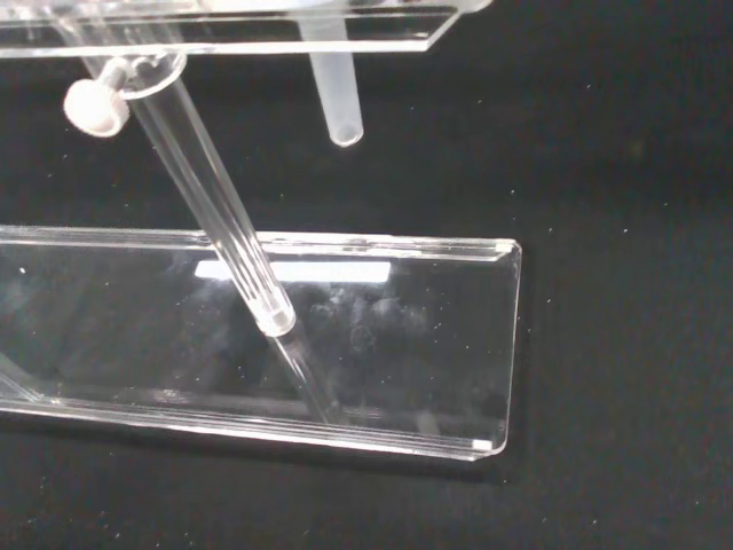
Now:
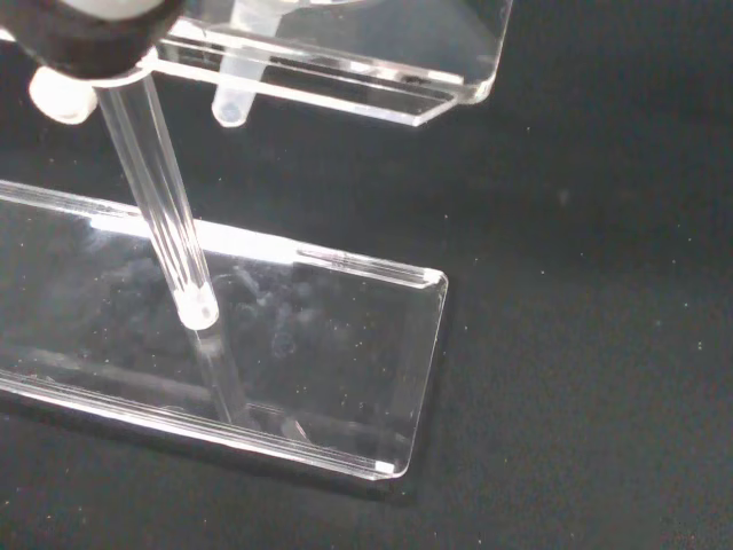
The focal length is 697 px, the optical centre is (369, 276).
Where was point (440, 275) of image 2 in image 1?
[512, 243]
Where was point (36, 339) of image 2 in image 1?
[130, 368]
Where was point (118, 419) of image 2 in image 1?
[216, 434]
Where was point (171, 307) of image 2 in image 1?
[250, 319]
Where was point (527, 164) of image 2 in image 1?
[589, 120]
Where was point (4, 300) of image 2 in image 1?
[97, 337]
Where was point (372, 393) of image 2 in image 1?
[459, 374]
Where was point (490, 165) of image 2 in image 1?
[550, 128]
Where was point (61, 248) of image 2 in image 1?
[143, 280]
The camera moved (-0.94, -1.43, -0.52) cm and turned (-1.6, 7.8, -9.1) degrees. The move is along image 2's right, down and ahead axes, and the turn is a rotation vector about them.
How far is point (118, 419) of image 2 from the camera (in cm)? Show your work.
Same point in image 1: (216, 434)
Lens distortion: small
Without the rotation = (216, 434) rotated by (1.6, -7.8, 9.1) degrees = (92, 385)
Shift in y = 385 - 419 = -34 px
Pixels from centre = 385 - 276 = 109 px
Depth = (focal length × move down - pixels from centre × move ahead) / shift = (697 × (-1.43) - 109 × (-0.52)) / (-34) = (-996.71 - (-56.68)) / (-34) = -940.03 / (-34) = 27.6 cm
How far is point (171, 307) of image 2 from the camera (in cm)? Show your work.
Same point in image 1: (250, 319)
Lens distortion: small
Without the rotation = (250, 319) rotated by (1.6, -7.8, 9.1) degrees = (146, 273)
Shift in y = 273 - 307 = -34 px
Pixels from centre = 273 - 276 = -3 px
Depth = (focal length × move down - pixels from centre × move ahead) / shift = (697 × (-1.43) - (-3) × (-0.52)) / (-34) = (-996.71 - 1.56) / (-34) = -998.27 / (-34) = 29.4 cm
